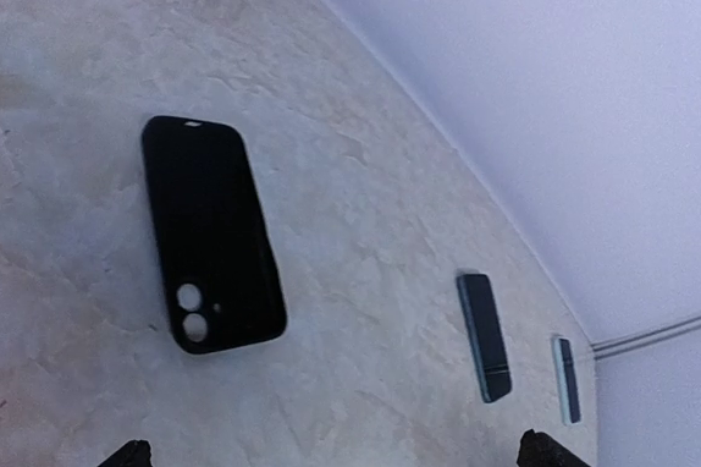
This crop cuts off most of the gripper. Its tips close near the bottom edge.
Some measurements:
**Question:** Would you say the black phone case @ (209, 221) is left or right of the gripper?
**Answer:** left

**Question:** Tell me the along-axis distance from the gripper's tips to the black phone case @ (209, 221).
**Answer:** 17.9 cm

